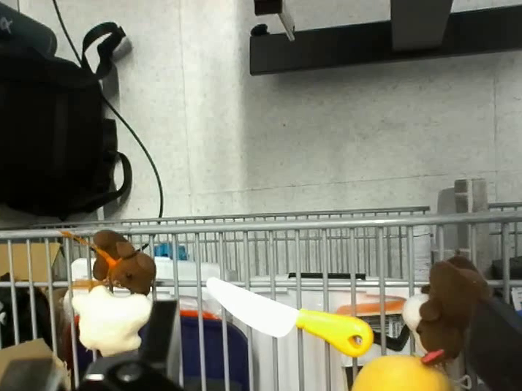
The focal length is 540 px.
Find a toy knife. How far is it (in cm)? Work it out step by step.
Position in the image: (265, 315)
Opposite edges: (216, 299), (372, 343)
Size in the image = sqrt((372 - 216)^2 + (343 - 299)^2) = 162 px
Physical size ≈ 12.3 cm
Distance = focal length * physical size / size in the image = 540 * 12.3 / 162 = 41.0 cm
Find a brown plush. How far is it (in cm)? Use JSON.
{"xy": [457, 287], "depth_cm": 33.0}
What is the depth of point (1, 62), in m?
0.911
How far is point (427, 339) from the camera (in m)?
0.344
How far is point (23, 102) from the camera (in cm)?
95.5
